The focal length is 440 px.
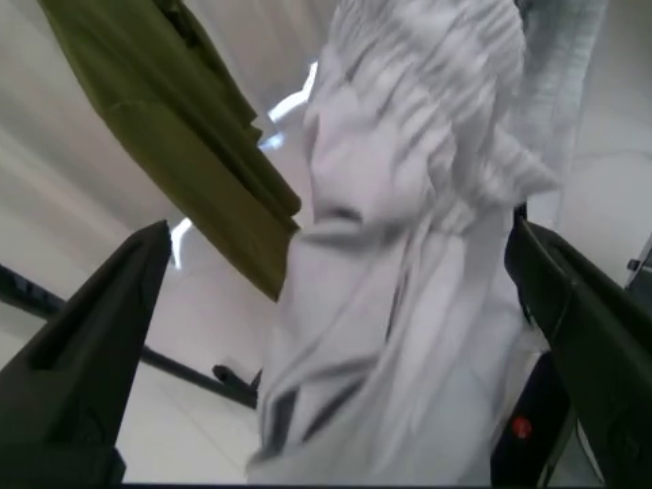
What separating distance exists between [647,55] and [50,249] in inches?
69.45

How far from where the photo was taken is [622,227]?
3.451 ft

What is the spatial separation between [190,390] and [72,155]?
0.712 meters

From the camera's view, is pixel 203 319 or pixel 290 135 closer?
pixel 203 319

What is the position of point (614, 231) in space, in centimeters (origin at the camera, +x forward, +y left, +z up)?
(105.2, -66.7, 3.0)

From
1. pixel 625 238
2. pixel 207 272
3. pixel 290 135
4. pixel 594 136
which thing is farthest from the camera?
pixel 290 135

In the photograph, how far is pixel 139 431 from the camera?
3.863ft

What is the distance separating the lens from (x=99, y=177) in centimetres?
122.2

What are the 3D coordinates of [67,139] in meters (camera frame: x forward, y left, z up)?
(1.118, 0.679, 0.276)

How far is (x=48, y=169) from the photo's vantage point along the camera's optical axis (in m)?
1.111

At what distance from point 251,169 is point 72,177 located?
745 mm

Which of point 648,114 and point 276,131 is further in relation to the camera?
point 276,131

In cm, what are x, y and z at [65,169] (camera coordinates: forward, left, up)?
(114.2, 69.7, 20.2)

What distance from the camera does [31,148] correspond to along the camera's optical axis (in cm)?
106.4

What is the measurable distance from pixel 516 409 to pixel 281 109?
53.03 inches

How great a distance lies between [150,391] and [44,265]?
0.469 m

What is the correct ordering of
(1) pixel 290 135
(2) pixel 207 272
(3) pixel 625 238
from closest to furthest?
1. (3) pixel 625 238
2. (2) pixel 207 272
3. (1) pixel 290 135

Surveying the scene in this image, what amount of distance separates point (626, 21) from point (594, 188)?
0.632 meters

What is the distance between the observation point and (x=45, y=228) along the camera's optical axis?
1.172 meters

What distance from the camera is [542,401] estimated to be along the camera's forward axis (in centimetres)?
68.8

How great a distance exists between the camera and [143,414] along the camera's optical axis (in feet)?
3.930

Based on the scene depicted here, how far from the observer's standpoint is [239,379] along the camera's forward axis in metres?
1.153

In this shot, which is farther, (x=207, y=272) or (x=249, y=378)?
(x=207, y=272)
